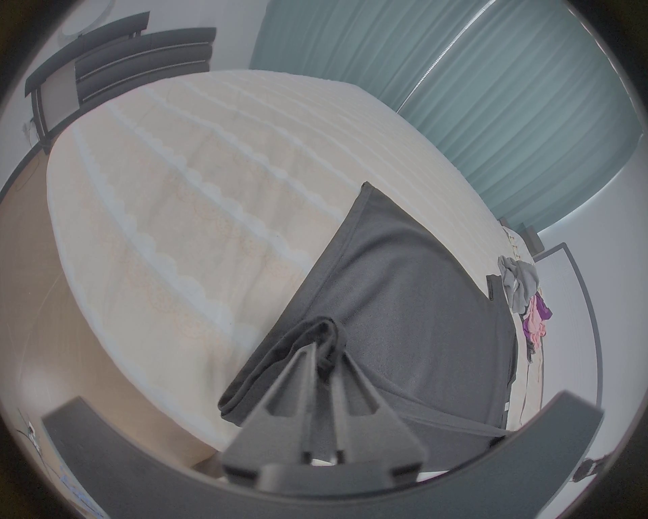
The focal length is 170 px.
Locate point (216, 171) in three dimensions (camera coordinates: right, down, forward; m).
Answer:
(-0.113, -0.093, 0.157)

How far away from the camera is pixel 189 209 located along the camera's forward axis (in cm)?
13.0

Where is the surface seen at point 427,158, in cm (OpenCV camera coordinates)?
(40.5, -39.0, 55.9)

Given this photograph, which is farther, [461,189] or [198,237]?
[461,189]

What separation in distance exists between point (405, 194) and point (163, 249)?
35.8 centimetres

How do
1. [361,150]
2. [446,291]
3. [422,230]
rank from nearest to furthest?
[446,291]
[422,230]
[361,150]

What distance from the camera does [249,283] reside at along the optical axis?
13.1cm

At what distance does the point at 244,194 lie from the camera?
161 mm

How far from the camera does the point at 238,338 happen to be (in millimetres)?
111

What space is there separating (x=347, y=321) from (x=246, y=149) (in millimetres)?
227

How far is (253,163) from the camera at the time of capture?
182 mm

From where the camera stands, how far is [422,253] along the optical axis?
0.236 metres

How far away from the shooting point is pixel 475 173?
109.2cm

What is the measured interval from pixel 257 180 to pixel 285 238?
0.076 metres

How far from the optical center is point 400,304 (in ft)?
0.592

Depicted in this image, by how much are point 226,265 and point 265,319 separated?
0.053 meters

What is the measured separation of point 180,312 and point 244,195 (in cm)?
11.9

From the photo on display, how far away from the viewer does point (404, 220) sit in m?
0.249

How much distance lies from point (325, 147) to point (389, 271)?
0.722 ft

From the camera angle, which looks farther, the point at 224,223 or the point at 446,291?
the point at 446,291

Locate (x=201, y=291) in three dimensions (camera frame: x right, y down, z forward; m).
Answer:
(-0.089, 0.023, 0.113)

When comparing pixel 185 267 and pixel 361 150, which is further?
pixel 361 150

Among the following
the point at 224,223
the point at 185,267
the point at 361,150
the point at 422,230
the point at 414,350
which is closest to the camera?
the point at 185,267
